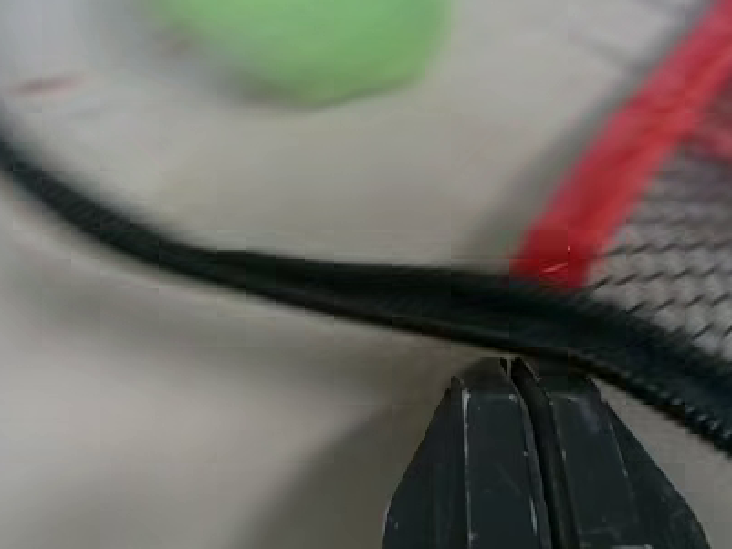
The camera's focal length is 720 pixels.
Please compare pixel (x=555, y=292) and pixel (x=667, y=174) and say which is nearer to the camera.
=> pixel (x=555, y=292)
Guess how far pixel (x=641, y=372) is from the lens. Use millimeters. Number only.
=> 81
Tell me the distance from the viewpoint to pixel (x=318, y=301). Use millimeters. Number only.
=> 97
Estimate how far from the lens pixel (x=641, y=498) is. Use millimeters. Number only.
=> 63
Can you tell if pixel (x=623, y=168) is more than 200 mm away from the camera? (Y/N)
=> N
Guess how far pixel (x=278, y=478) is from the lens. Use millimeters. Number only.
=> 98
What distance is there between pixel (x=623, y=168) and pixel (x=318, y=301) in millimeters? Number only.
=> 50
